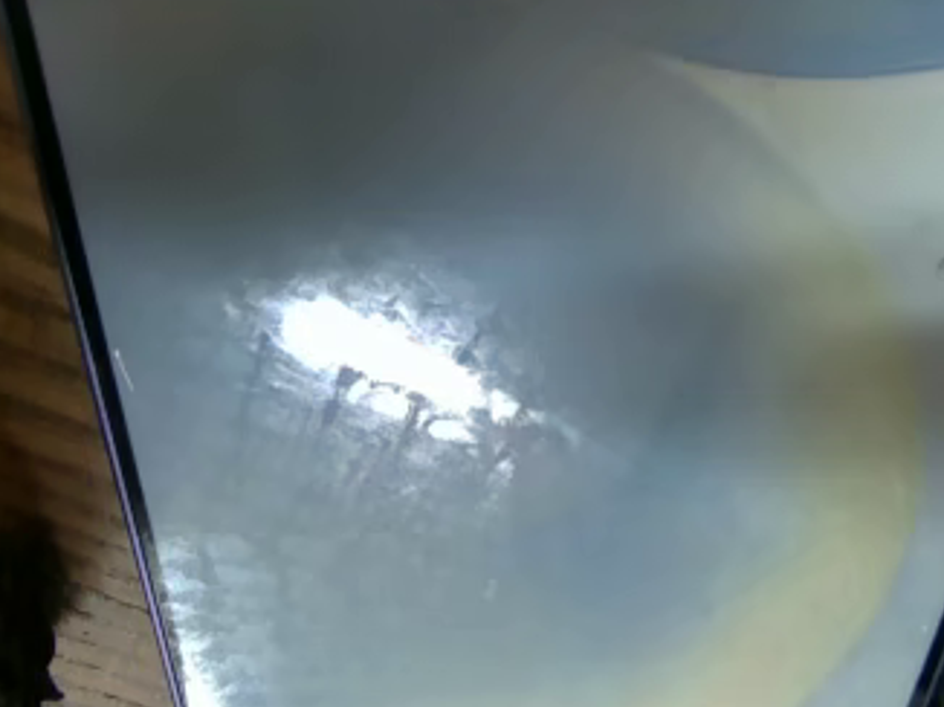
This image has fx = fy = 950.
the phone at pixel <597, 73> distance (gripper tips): 2.3 inches
